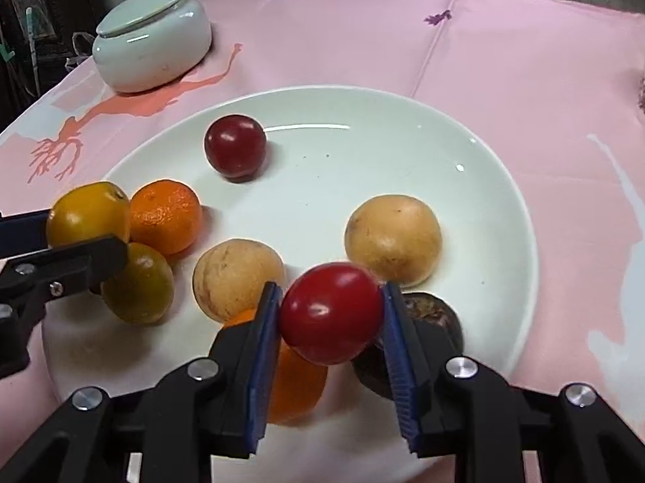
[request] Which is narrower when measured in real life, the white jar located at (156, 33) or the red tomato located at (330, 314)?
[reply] The red tomato.
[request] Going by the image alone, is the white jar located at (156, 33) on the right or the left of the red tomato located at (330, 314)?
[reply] Left.
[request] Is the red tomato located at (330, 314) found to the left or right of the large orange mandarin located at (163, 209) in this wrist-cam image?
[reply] Right.
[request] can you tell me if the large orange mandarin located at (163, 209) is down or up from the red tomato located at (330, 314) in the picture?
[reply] Up.
